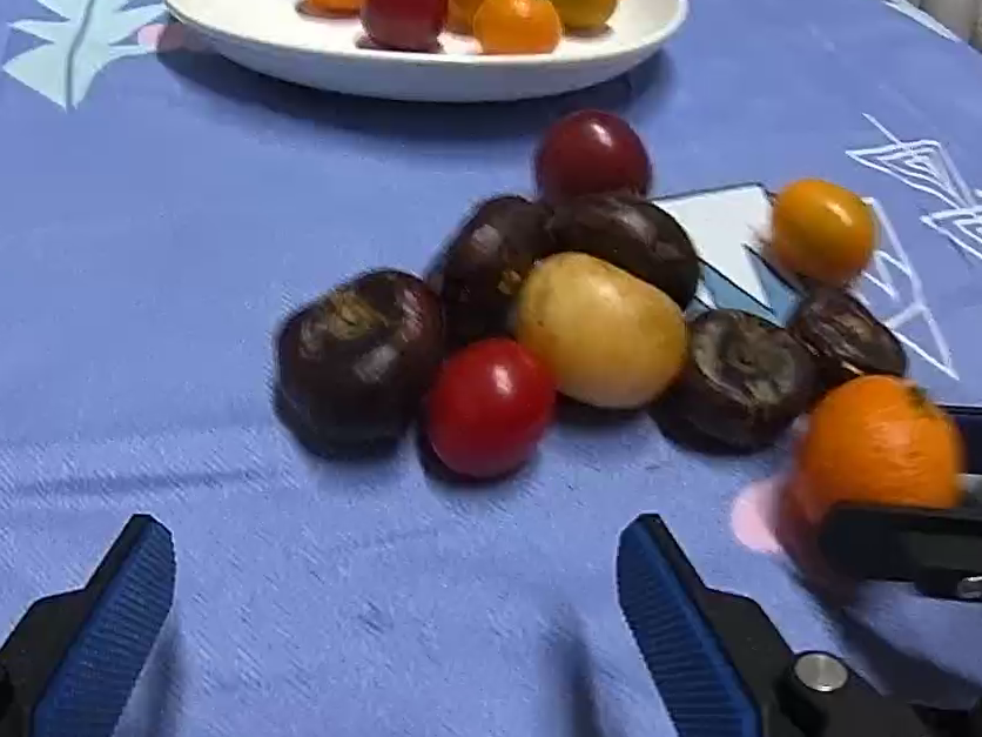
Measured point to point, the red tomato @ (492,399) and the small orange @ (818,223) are 0.136 m apart.
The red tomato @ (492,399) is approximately 0.027 m in width.
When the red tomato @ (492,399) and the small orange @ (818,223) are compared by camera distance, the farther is the small orange.
